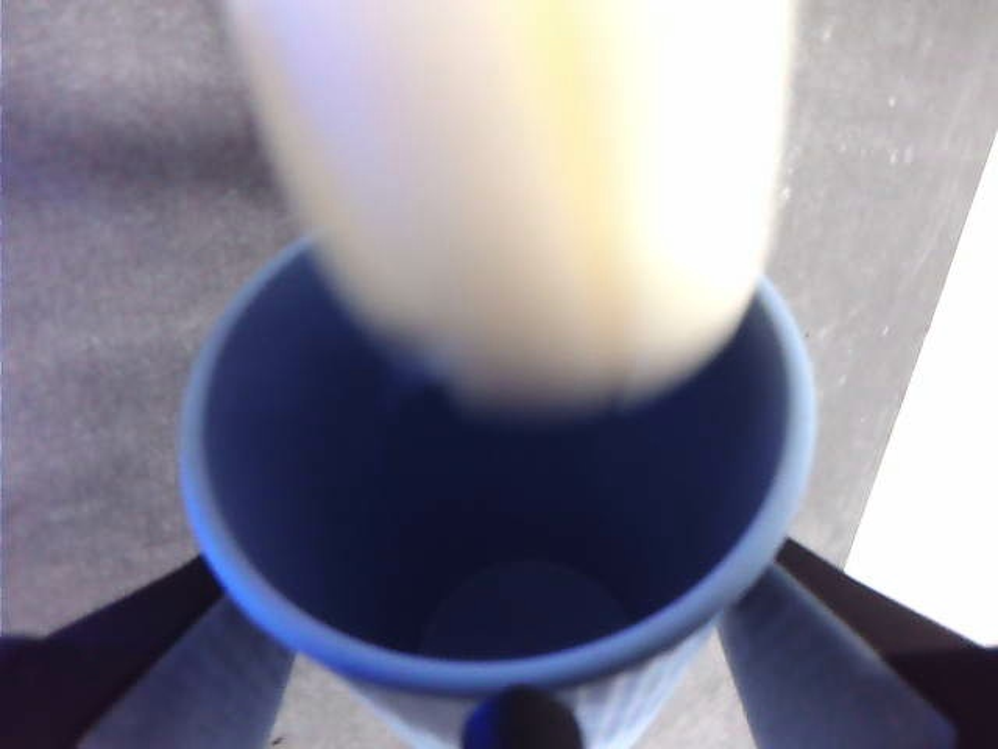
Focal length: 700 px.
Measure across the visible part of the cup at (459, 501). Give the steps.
True size ≈ 6.3 cm
Edge pixels: (181, 477), (785, 530)
Apparent size = √((785 − 181)² + (530 − 477)²) = 606 px
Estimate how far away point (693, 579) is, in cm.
11.3
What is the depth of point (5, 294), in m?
0.134
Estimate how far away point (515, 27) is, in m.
0.137
